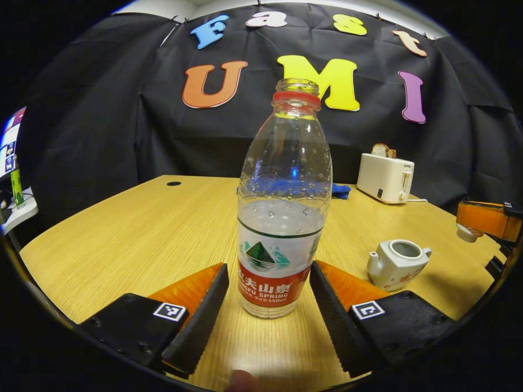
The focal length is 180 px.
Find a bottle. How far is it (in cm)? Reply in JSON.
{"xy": [286, 176], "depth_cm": 9.4}
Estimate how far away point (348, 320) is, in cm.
6.3
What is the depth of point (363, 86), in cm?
55.1
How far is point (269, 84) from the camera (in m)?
0.582
